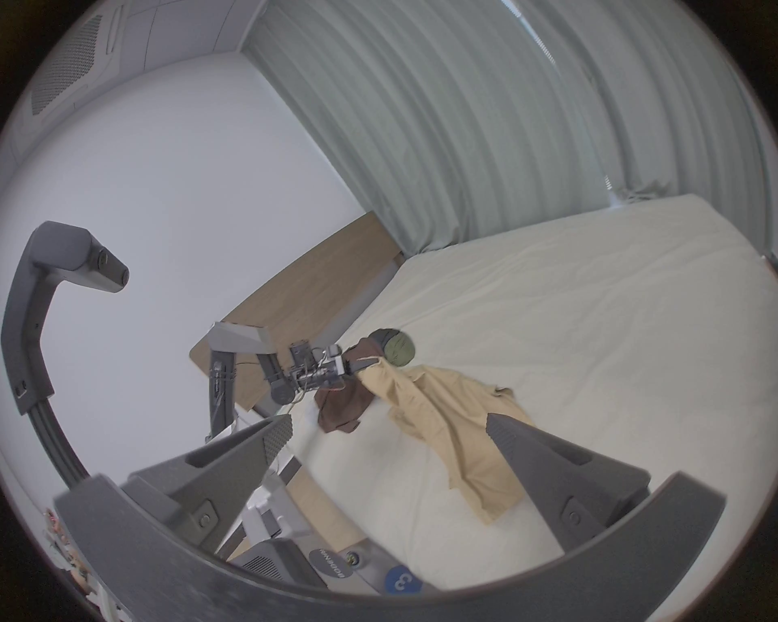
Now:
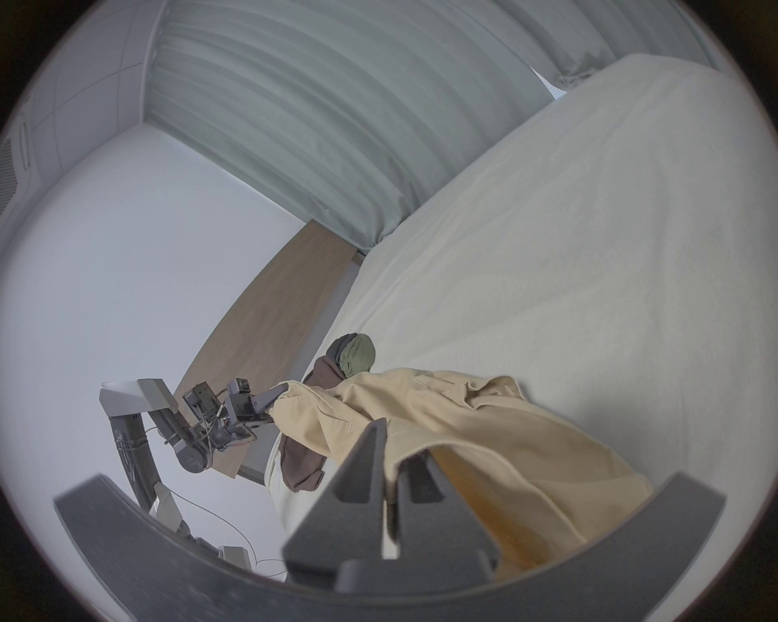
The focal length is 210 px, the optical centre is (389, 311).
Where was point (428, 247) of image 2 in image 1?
[472, 289]
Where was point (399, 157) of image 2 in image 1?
[469, 195]
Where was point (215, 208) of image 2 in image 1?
[291, 167]
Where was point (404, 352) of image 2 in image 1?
[442, 359]
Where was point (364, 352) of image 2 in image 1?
[408, 348]
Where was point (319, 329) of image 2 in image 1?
[351, 308]
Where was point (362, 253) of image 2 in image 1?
[404, 256]
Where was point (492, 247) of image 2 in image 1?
[517, 317]
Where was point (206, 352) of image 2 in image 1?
[256, 298]
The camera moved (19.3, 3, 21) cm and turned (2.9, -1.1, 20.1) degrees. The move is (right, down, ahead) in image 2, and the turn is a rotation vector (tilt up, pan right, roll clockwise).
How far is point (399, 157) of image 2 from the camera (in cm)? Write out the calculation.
Match in image 1: (469, 195)
Lens distortion: too large to triangulate
Estimated depth ~ 94.4 cm
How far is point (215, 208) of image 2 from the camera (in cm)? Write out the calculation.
Match in image 1: (291, 167)
Lens distortion: too large to triangulate
Estimated depth ~ 102.9 cm
